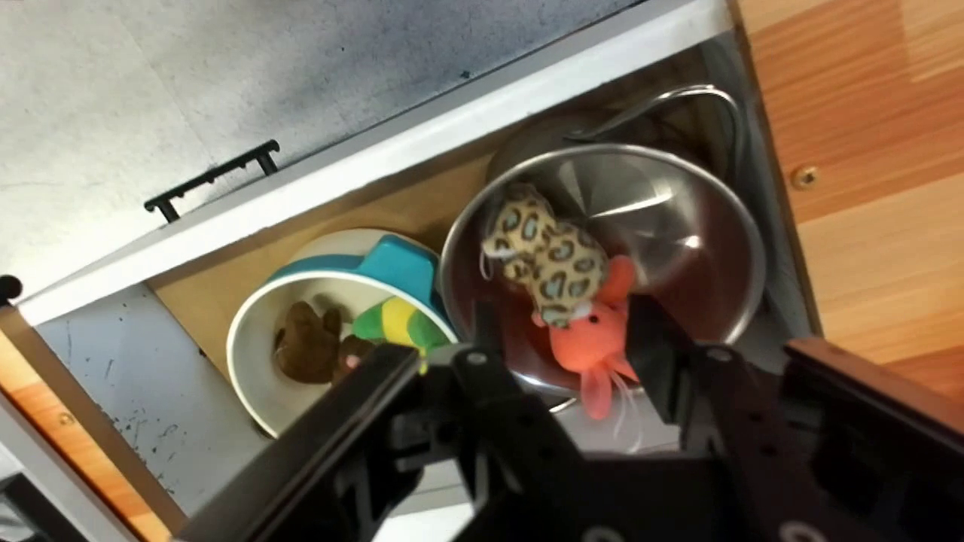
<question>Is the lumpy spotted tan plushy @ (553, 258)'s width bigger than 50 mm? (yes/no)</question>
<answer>No.</answer>
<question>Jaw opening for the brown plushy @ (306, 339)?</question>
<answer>Approximately 35 mm.</answer>
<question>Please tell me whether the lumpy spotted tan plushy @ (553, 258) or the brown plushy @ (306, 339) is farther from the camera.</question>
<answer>The brown plushy.</answer>
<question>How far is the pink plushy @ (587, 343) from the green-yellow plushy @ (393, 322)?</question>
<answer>Approximately 101 mm.</answer>
